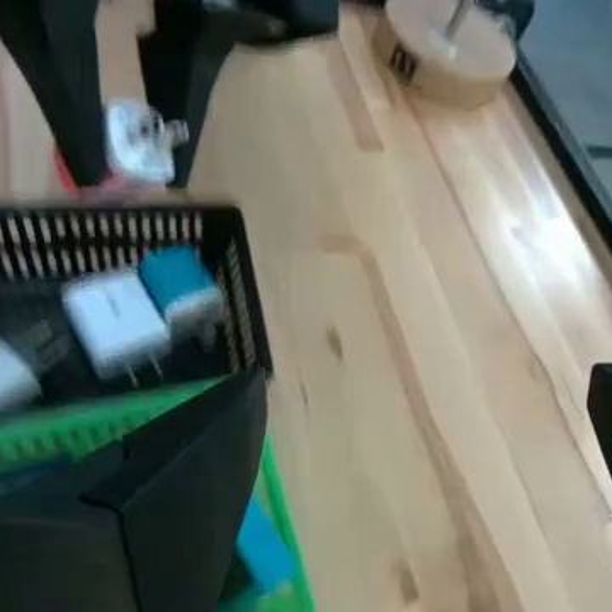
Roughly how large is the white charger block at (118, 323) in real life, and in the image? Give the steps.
Physical size ≈ 5.2 cm
Edge pixels: (93, 275), (139, 364)
Apparent size = √((139 − 93)² + (364 − 275)²) = 100 px
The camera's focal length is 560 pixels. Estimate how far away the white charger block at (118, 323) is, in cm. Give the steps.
Depth = focal length × physical size / apparent size = 560 × 5.2 / 100 = 29.1 cm
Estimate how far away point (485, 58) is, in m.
0.53
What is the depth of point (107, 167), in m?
0.21
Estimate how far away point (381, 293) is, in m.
0.39
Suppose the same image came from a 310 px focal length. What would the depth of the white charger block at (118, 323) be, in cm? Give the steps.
Depth = focal length × physical size / apparent size = 310 × 5.2 / 100 = 16.1 cm
